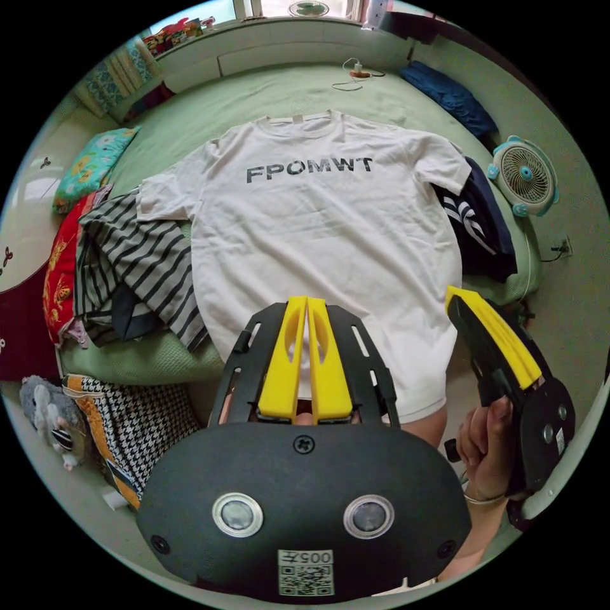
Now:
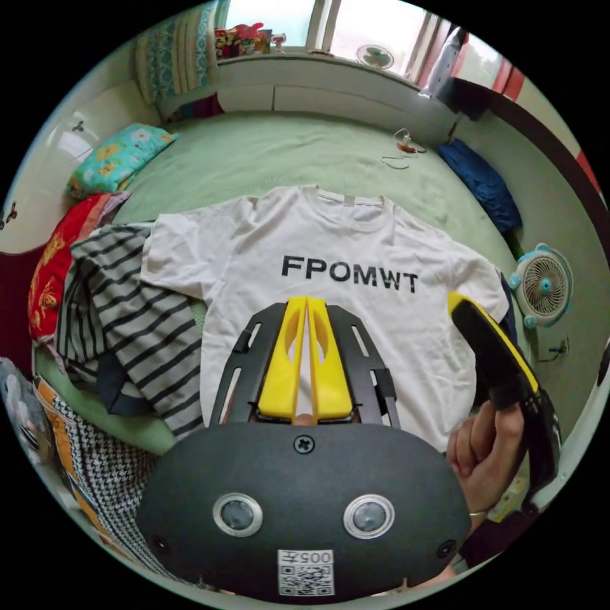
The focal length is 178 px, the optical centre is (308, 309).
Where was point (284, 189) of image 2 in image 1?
[240, 127]
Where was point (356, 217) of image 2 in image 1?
[305, 129]
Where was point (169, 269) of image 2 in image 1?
[159, 206]
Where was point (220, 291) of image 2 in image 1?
[200, 207]
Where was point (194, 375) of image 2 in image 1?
[187, 273]
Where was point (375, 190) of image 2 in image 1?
[324, 108]
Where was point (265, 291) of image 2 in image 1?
[236, 196]
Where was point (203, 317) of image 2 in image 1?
[189, 230]
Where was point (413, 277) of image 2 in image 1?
[367, 160]
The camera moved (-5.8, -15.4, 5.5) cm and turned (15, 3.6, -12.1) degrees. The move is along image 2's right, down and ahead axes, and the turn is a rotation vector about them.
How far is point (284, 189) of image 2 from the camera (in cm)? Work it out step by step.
Match in image 1: (240, 127)
Lens distortion: too large to triangulate
Depth by eye: about 39.0 cm
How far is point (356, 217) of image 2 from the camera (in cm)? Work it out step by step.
Match in image 1: (305, 129)
Lens distortion: too large to triangulate
Depth by eye: about 40.6 cm
